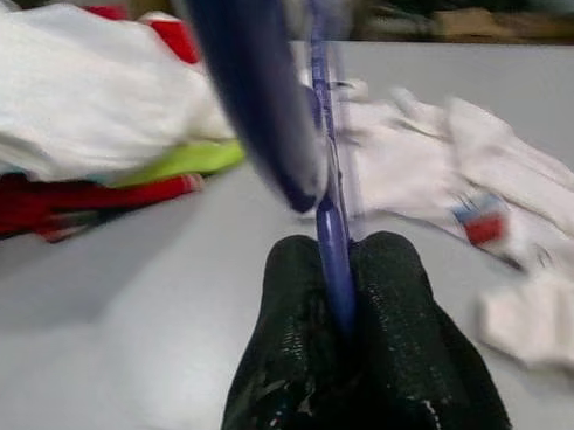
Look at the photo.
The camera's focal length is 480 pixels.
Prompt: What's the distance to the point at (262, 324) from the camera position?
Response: Maybe 6.7 cm.

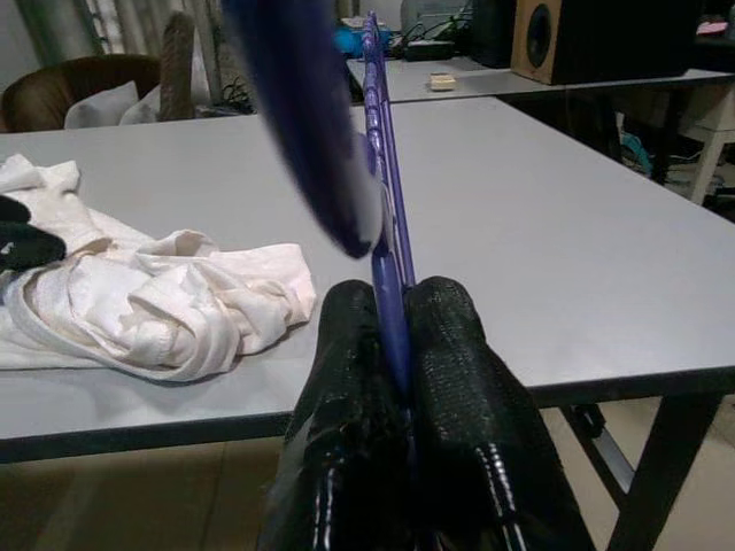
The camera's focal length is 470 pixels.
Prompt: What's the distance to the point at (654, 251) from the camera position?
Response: Maybe 34.6 cm.

